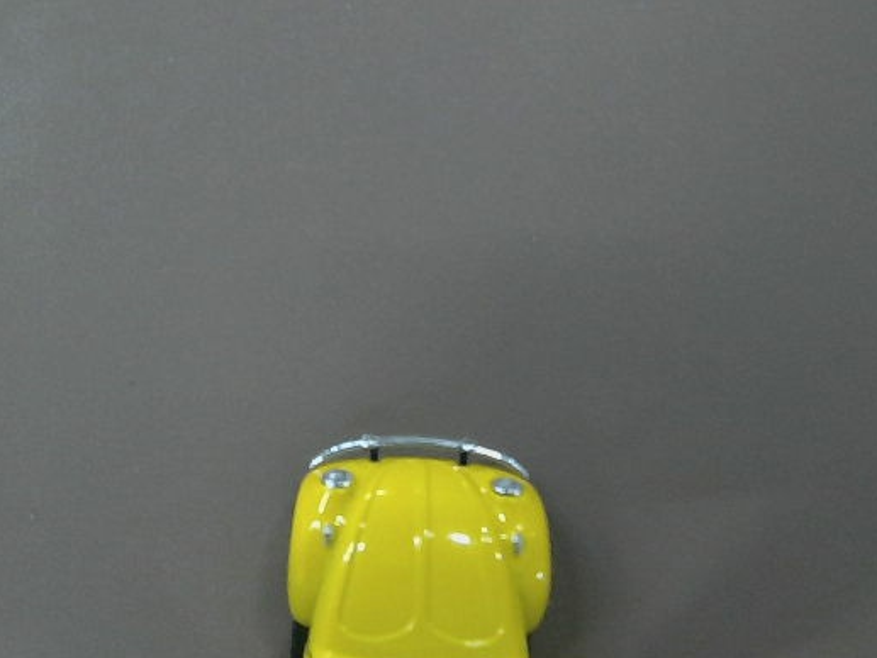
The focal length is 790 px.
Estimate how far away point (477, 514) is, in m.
0.14
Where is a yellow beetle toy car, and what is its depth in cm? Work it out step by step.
Location: (419, 572)
Endpoints: (289, 596), (550, 596)
Span in pixels = 550 − 289 = 261 px
True span ≈ 4.8 cm
Distance = focal length × true span / span in pixels = 790 × 4.8 / 261 = 14.5 cm
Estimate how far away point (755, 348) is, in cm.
17.2
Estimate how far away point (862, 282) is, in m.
0.17
